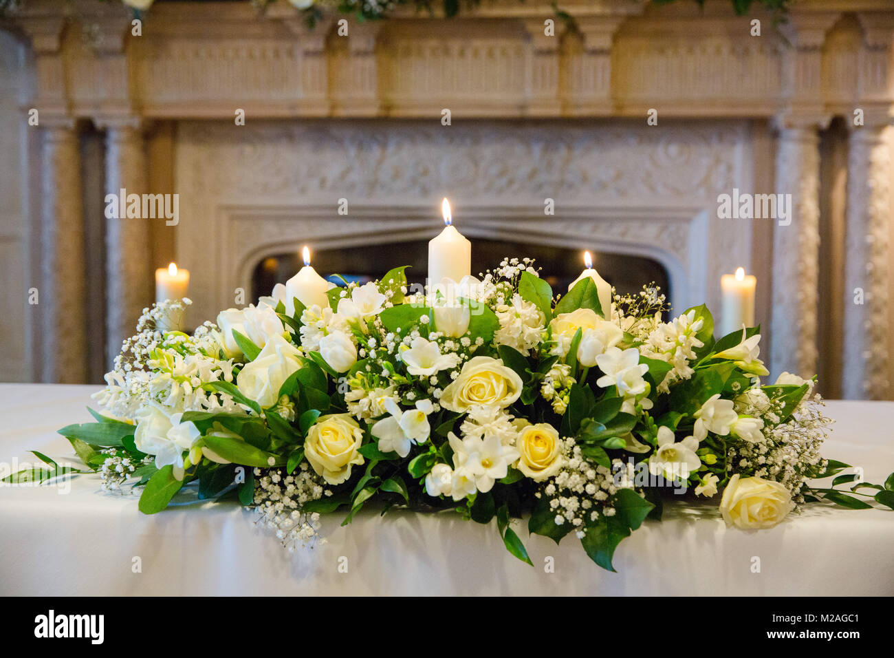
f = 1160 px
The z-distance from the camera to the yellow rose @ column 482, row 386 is 3.8 feet.
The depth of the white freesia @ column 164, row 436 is 3.9 feet.
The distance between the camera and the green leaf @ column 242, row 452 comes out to 3.9 feet.
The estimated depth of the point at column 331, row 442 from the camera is 3.8 feet.
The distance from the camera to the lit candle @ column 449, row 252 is 4.2 feet.
